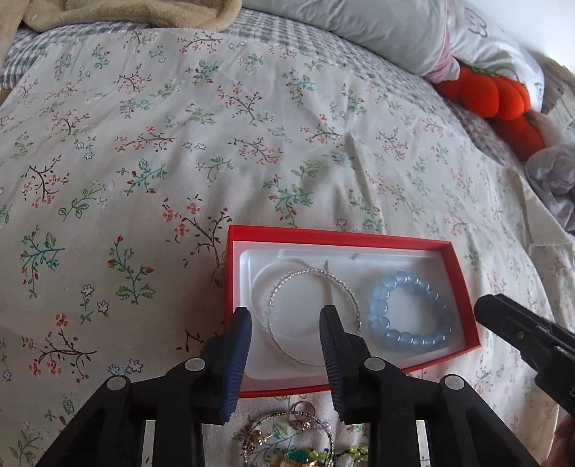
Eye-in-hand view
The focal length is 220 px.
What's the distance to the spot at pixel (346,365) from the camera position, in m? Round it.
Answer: 0.07m
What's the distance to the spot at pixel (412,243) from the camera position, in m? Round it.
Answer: 0.18m
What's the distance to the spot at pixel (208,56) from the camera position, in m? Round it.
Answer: 0.28m
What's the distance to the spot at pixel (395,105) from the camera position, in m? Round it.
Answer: 0.35m
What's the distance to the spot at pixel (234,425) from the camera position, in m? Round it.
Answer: 0.14m
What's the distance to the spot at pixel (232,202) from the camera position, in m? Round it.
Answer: 0.21m
